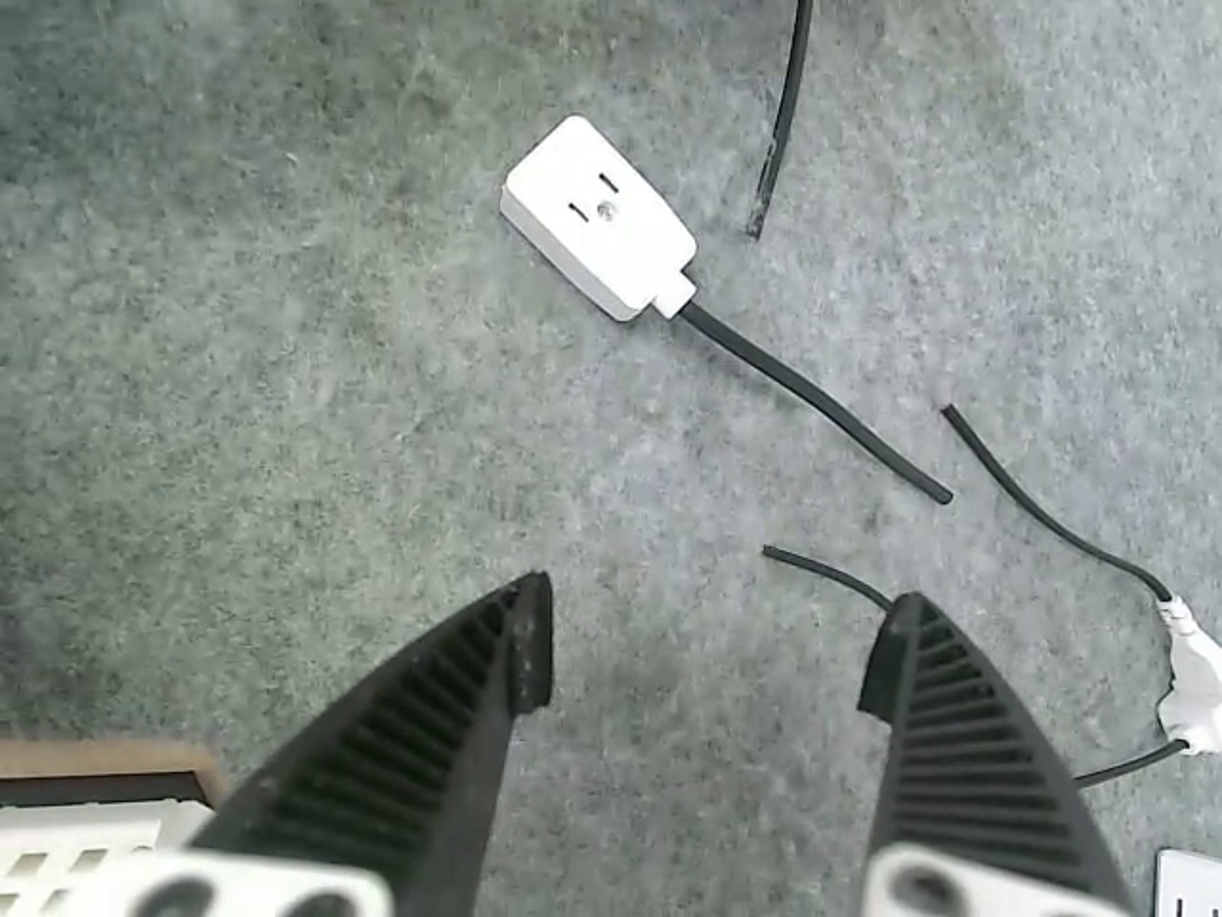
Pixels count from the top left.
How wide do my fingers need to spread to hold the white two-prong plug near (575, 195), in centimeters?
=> Around 3.4 cm, I'd say.
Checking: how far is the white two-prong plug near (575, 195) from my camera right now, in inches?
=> It's 9.0 in away.
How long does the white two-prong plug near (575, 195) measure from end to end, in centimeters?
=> Around 5.7 cm, longest side.
